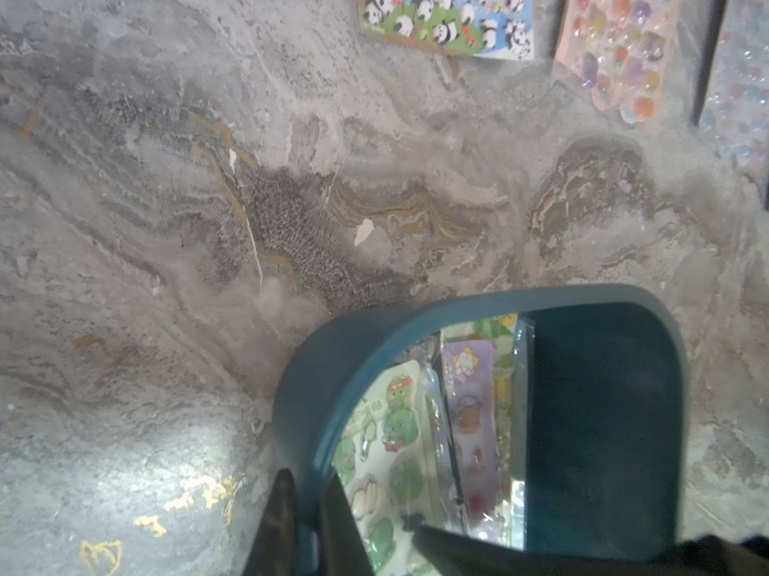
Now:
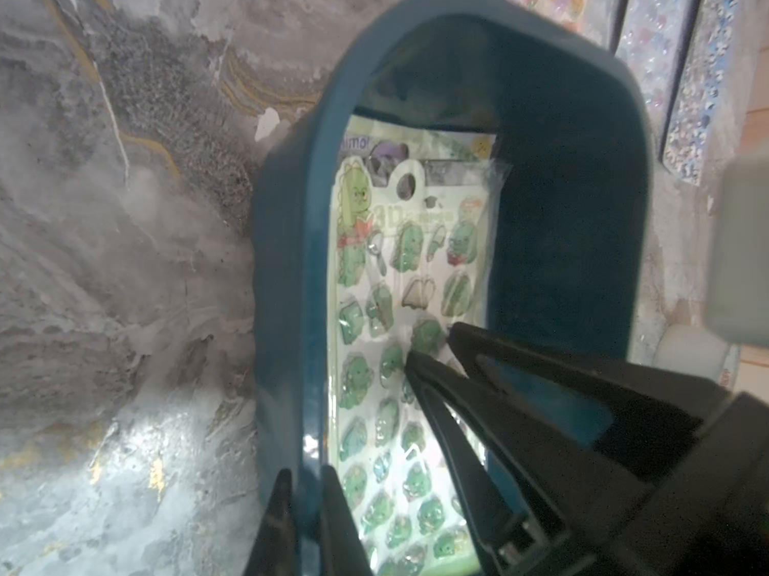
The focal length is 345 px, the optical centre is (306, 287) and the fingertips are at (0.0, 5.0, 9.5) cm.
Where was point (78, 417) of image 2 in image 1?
[219, 472]
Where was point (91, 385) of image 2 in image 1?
[229, 446]
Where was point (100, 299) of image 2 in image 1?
[238, 379]
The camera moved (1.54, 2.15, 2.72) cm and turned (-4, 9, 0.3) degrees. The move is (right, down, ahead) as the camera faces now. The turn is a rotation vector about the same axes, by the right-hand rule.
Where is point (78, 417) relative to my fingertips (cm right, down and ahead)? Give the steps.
Match in image 1: (219, 472)
Lens distortion: small
Without the rotation = (219, 472) rotated by (4, -9, -0.3) degrees = (164, 451)
Shift in x = 164 − 78 = 86 px
Pixels from centre = 164 − 306 = -142 px
Depth = (focal length × move right − pixels from centre × move ahead) ÷ shift = (345 × 1.54 − (-142) × 2.72) ÷ 86 = (531.3 − (-386.24)) ÷ 86 = 917.54 ÷ 86 = 10.7 cm
Right of the camera ≈ -7.1 cm
Down from the camera ≈ 3.8 cm
Offset = (right, down, depth) − fingertips = (-7.1, 3.8, 10.7) − (0.0, 5.0, 9.5) = (-7.1, -1.2, 1.2) cm
Would the fingertips close on that exact spot? no
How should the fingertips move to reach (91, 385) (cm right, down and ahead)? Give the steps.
Match in image 1: (229, 446)
Lens distortion: small
Without the rotation = (229, 446) rotated by (4, -9, -0.3) degrees = (174, 425)
Shift in x = 174 − 91 = 83 px
Pixels from centre = 174 − 306 = -132 px
Depth = (focal length × move right − pixels from centre × move ahead) ÷ shift = (345 × 1.54 − (-132) × 2.72) ÷ 83 = (531.3 − (-359.04)) ÷ 83 = 890.34 ÷ 83 = 10.7 cm
Right of the camera = (x − centre x) × depth ÷ focal length = (91 − 306) × 10.7 ÷ 345 = -6.7 cm
Down from the camera = (y − centre y) × depth ÷ focal length = (385 − 287) × 10.7 ÷ 345 = 3.0 cm
Offset = (right, down, depth) − fingertips = (-6.7, 3.0, 10.7) − (0.0, 5.0, 9.5) = (-6.7, -2.0, 1.2) cm
Would the fingertips close on that exact spot? no
